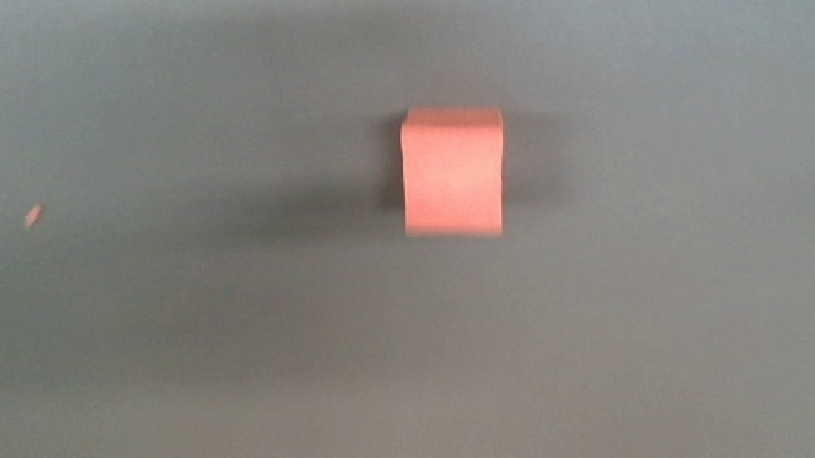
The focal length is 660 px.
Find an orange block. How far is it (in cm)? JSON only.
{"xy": [451, 147], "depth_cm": 38.3}
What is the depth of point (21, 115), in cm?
42.8
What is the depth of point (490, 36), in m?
0.40
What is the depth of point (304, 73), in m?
0.41
